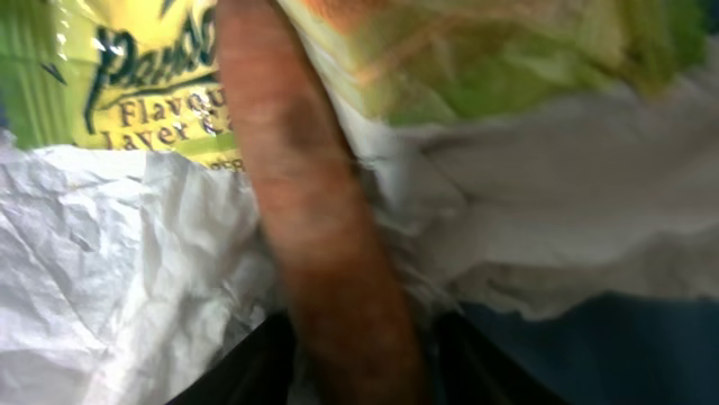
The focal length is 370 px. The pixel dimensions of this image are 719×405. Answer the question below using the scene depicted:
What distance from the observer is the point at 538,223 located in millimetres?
80

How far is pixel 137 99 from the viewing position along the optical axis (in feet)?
0.264

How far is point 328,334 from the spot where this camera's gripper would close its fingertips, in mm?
25

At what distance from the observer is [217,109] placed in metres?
0.081

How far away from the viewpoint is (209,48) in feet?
0.257

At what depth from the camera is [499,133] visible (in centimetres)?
7.7

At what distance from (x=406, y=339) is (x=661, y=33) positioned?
79mm

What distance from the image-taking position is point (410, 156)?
0.248 ft

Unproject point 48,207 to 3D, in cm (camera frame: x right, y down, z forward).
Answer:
(-7.3, 0.1, 8.4)

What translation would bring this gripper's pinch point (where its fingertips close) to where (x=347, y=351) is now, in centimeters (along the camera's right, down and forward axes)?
(-0.2, -0.5, -2.3)

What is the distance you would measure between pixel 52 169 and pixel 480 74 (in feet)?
0.321

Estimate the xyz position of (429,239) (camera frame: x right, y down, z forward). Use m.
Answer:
(0.014, 0.008, 0.079)

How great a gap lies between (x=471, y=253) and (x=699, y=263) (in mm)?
49

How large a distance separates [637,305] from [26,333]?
14.4cm

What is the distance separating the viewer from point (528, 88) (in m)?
0.075

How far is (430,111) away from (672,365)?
0.077 m

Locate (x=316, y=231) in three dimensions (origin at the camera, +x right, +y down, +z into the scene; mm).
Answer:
(-9, 5, 72)

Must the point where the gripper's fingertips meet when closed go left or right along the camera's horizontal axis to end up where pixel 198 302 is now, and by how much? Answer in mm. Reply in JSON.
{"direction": "left", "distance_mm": 37}

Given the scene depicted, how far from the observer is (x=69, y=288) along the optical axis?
3.43 inches

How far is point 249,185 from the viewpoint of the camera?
0.083 m

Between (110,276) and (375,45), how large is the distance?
0.264 ft
